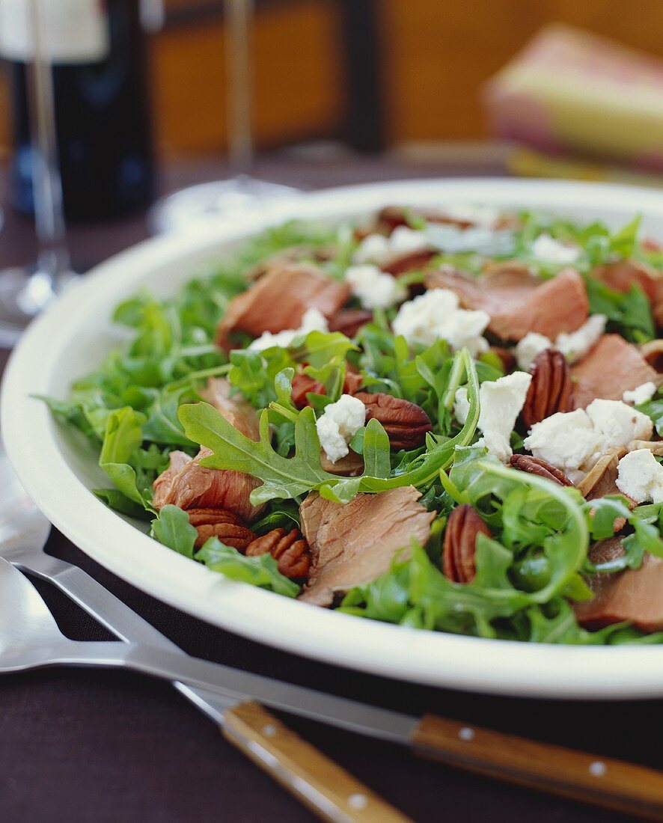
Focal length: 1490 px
<question>Determine the distance from the crumbled white cheese at pixel x=587, y=434 to the arugula leaf at pixel x=307, y=453. Answer in millimeters. Tell me briefly.</question>
<answer>About 94 mm.</answer>
<question>Determine the length of the sliced beef steak at pixel x=518, y=298. Answer in millimeters. Answer in a sentence.</question>
<answer>I'd say 64 mm.</answer>
<question>the arugula leaf at pixel x=307, y=453 how wide
Answer in millimeters. Tell me briefly.</question>
<answer>Just about 29 mm.</answer>
<question>What would you say the width of the pecan half at pixel x=548, y=387 is, in millimeters? Tell me briefly.</question>
<answer>About 15 mm, judging by the image.</answer>
<question>How long is the crumbled white cheese at pixel x=587, y=434 in actual size, in millimeters? Answer in a sentence.</question>
<answer>It's about 42 mm long.</answer>
<question>What is the distance between the camera and the pecan half at pixel x=548, y=387, in millimeters? Tell me briefly.</question>
<answer>Around 529 mm.</answer>
